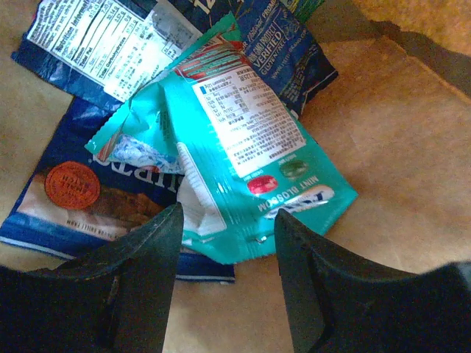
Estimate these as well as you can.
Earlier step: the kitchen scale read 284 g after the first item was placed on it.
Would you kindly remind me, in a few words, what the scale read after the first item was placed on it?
It read 284 g.
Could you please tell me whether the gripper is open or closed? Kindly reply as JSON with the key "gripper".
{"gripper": "open"}
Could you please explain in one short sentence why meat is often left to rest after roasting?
Resting helps the meat hold on to its juices when it is sliced.
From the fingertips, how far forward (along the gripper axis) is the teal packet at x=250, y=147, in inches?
1.5
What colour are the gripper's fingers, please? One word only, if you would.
Black
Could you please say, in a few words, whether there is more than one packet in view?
Yes, there are several.
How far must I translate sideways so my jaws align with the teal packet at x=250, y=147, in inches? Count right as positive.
0.5
